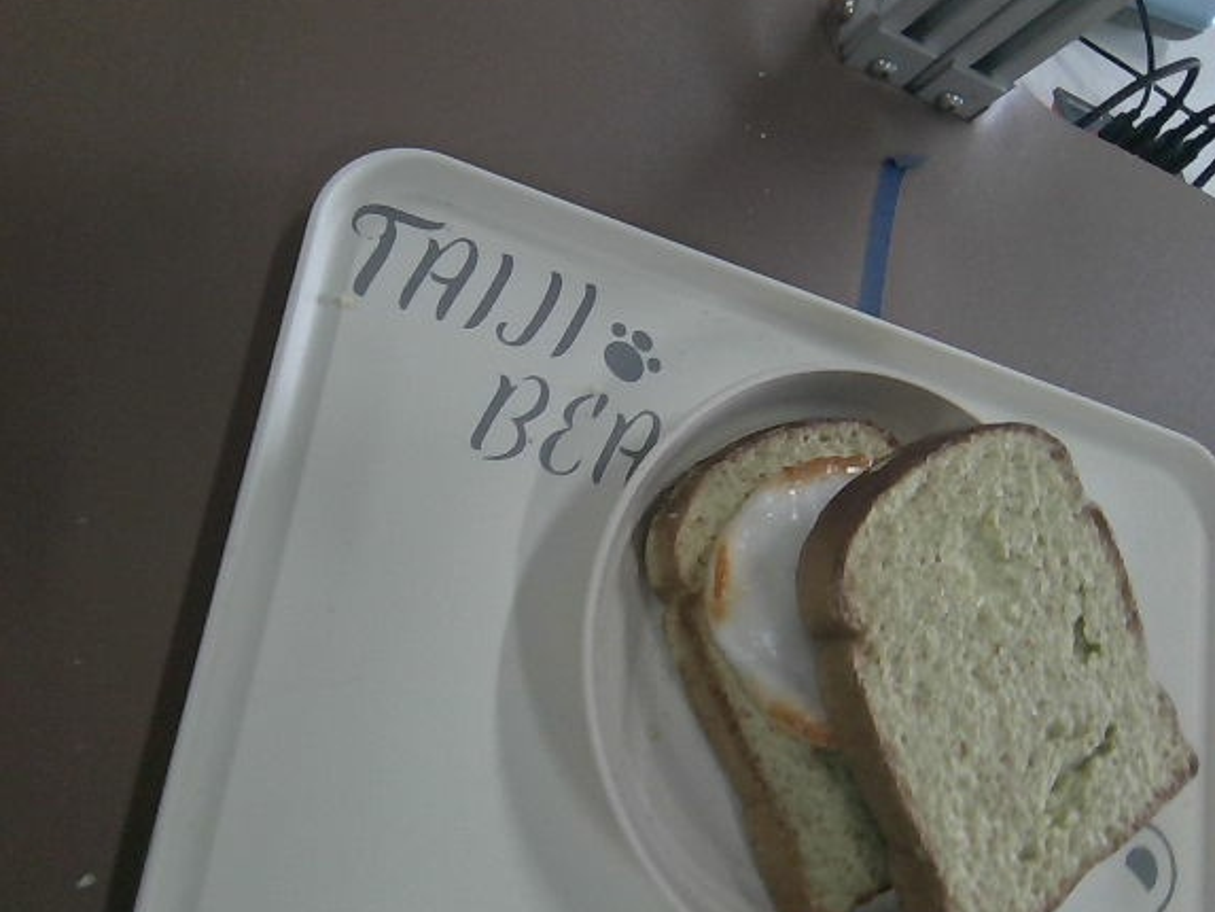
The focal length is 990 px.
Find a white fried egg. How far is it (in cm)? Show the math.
Position in the image: (758, 630)
Opposite edges: (762, 709), (795, 467)
Size in pixels = √((795 − 762)² + (709 − 467)²) = 244 px
Actual size ≈ 7.2 cm
Distance = focal length × actual size ÷ size in pixels = 990 × 7.2 ÷ 244 = 29.2 cm
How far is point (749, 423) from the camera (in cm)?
31.2
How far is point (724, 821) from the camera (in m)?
0.286
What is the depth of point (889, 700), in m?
0.265
